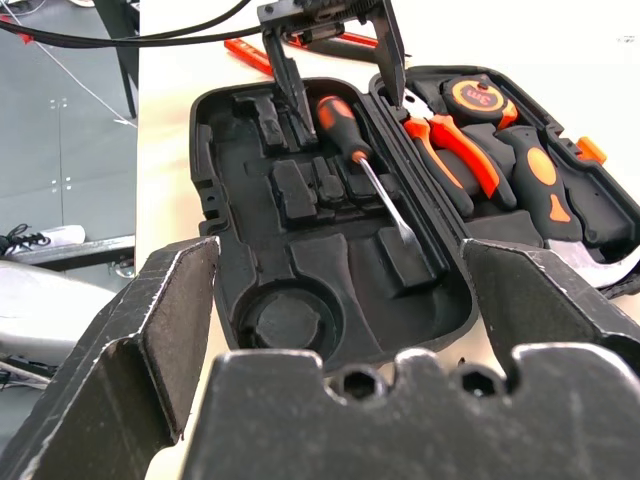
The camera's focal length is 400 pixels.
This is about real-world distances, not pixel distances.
| the point at [455, 151] to the point at [521, 167] straight line | 4.8 centimetres |
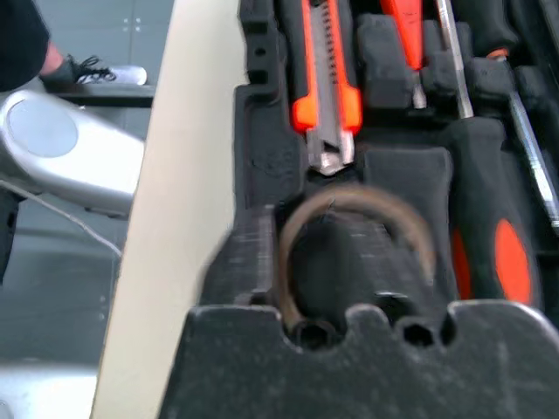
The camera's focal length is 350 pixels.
| the point at [210, 209] to the point at [82, 144] straight line | 24.0 centimetres |
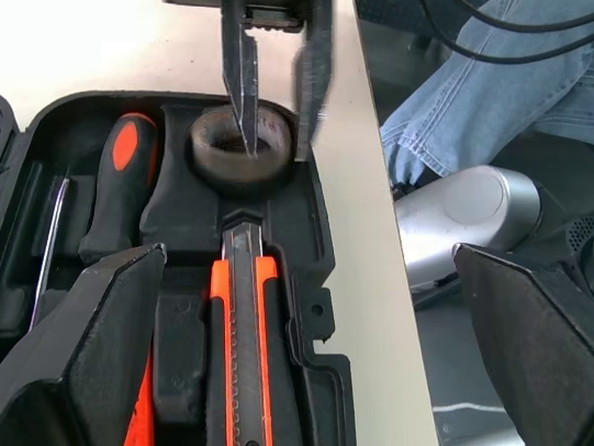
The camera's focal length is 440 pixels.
| the point at [345, 211] to the point at [38, 352] straight line | 18.9 centimetres |
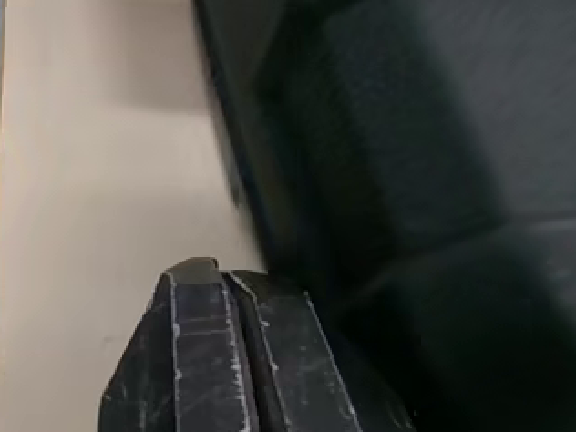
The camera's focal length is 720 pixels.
| the point at [110, 234] to the point at [157, 250] straight line | 0.9 centimetres |
